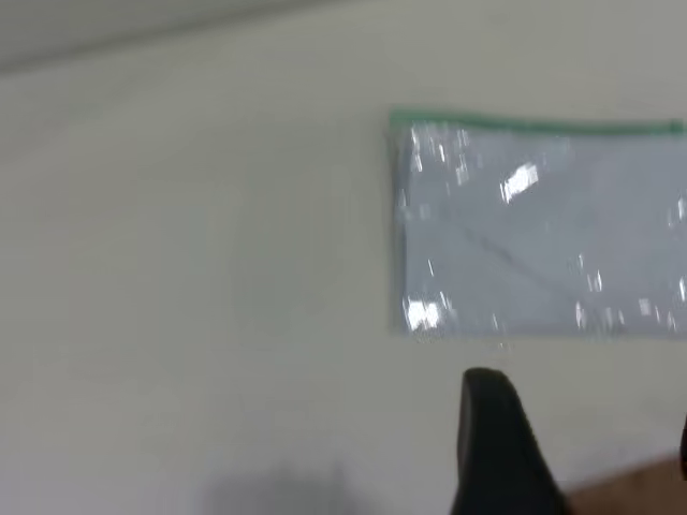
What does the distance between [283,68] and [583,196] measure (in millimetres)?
334

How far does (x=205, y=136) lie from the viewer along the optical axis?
2.187 ft

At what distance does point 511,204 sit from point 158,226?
0.350 metres

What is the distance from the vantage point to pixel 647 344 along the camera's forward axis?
2.067 ft

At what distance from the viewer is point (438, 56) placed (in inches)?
27.73

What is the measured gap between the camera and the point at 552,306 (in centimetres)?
63.5

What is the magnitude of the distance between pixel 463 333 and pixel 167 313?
0.279 m

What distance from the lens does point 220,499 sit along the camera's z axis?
57.5 centimetres

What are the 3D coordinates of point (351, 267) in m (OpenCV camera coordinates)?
(0.001, 0.002, 0.640)

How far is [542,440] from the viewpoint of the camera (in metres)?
0.604

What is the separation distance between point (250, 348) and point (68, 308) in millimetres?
172

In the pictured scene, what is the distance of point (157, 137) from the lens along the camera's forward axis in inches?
26.09

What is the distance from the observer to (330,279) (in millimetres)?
635

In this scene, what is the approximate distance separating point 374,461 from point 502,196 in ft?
0.947

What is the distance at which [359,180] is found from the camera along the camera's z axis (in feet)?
2.183

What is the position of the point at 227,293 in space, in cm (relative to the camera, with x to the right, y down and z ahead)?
(-11.8, 2.7, 62.6)

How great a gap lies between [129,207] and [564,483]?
480 millimetres

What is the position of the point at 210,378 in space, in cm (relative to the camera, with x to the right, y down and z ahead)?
(-12.8, 10.3, 60.2)
